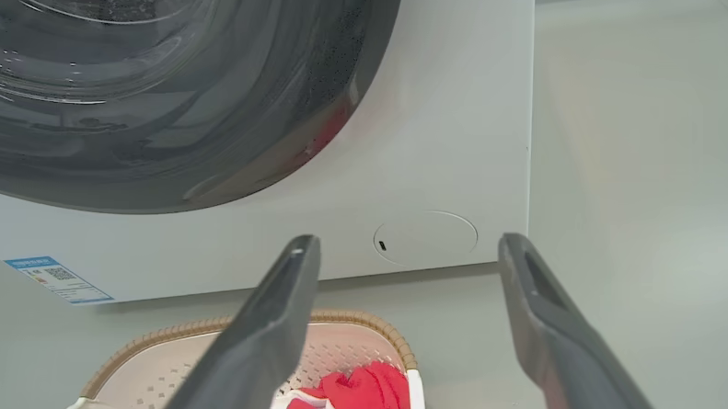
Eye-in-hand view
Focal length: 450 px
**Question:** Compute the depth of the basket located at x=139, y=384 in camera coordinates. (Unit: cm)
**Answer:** About 43.4 centimeters

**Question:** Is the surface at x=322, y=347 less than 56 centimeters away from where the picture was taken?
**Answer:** Yes

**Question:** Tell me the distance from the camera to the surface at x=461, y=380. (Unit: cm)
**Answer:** About 48.0 centimeters

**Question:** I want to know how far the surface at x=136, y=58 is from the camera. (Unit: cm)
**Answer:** About 36.4 centimeters

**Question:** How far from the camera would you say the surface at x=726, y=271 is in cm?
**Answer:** About 46.3 centimeters

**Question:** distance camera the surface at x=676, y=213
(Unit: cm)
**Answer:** About 53.4 centimeters

